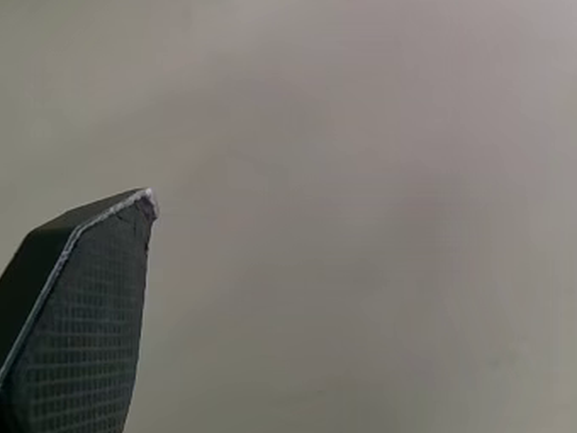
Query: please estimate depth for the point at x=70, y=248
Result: 7.7 centimetres
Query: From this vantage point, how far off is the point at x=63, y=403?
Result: 7.1 centimetres
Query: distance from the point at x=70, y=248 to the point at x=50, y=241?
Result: 0.3 centimetres
